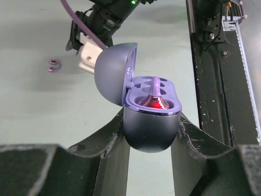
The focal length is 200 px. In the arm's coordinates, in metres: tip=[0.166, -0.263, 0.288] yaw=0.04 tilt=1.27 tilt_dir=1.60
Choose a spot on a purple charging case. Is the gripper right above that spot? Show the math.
Purple charging case: pixel (150, 126)
Where the gripper would land: (152, 110)
Error right in the image: about -0.001 m
Error up in the image: about -0.024 m
Image right, in the arm's axes = (cos(yaw), sin(yaw)) = (cos(0.04), sin(0.04)) = (0.999, 0.040)
Image up, in the arm's axes = (-sin(yaw), cos(yaw)) = (-0.040, 0.999)
Move = error right * image right + error up * image up = -0.001 * (0.999, 0.040) + (-0.024) * (-0.040, 0.999) = (0.000, -0.024) m
Goal = tip + move = (0.166, -0.263) + (0.000, -0.024) = (0.166, -0.287) m
Length of the move = sqrt(0.000^2 + (-0.024)^2) = 0.024 m
Lined up (within 0.02 m)? 0.024 >= 0.02, so no
